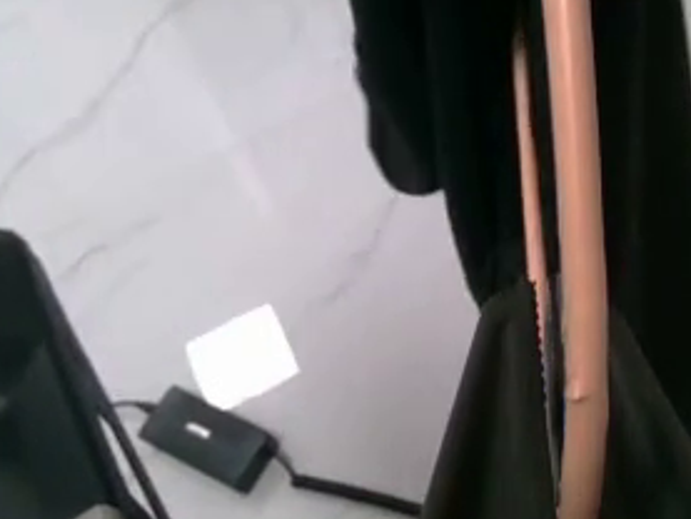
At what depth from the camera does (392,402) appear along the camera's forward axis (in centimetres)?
125.5

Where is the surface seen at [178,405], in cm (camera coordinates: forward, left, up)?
(136.3, 26.6, -24.0)

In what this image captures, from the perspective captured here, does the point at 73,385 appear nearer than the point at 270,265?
Yes

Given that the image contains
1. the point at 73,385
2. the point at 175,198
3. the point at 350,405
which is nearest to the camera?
the point at 73,385

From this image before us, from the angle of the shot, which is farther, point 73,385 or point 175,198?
point 175,198

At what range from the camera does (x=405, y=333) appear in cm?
130.7

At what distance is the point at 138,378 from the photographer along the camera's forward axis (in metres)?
1.47

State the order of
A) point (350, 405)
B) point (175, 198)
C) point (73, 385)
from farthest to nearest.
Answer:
point (175, 198)
point (350, 405)
point (73, 385)

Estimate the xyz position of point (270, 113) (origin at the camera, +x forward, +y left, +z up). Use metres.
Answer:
(1.668, 0.138, 0.287)

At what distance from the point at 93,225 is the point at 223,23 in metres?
0.53

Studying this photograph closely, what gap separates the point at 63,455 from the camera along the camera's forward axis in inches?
17.09

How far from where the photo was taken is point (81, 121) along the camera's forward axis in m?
1.87

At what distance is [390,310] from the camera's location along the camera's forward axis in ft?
4.39

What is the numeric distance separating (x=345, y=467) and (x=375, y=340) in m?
0.21

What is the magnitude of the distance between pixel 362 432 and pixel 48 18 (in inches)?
55.21

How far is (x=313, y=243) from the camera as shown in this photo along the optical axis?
146.7cm

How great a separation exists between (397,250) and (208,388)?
39.6 centimetres

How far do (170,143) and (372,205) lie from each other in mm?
501

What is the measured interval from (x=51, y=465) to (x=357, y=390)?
34.58 inches

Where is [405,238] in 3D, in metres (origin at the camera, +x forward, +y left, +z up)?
(1.400, -0.109, 0.037)

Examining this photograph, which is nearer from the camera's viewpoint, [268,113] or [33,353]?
[33,353]

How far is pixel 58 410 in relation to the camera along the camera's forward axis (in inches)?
17.73

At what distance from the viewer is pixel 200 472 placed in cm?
130.0
